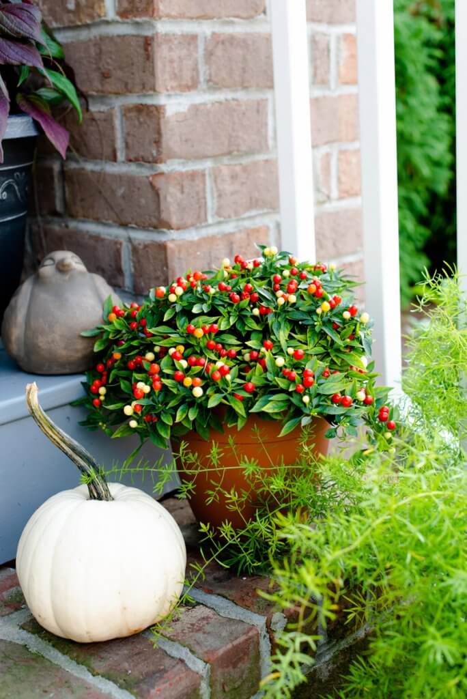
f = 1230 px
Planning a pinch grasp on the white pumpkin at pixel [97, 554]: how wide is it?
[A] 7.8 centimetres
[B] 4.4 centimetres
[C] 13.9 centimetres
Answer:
C
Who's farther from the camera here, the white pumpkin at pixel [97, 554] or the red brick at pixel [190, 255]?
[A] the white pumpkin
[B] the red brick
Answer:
B
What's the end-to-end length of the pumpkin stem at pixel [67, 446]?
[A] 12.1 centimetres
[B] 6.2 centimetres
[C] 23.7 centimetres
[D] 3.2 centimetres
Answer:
A
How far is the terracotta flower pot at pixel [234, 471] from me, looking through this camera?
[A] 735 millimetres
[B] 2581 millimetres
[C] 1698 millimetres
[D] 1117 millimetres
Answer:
D
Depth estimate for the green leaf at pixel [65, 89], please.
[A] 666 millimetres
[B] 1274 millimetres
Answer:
B
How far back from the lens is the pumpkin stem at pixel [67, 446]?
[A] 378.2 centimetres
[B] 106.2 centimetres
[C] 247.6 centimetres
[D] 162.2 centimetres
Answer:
B
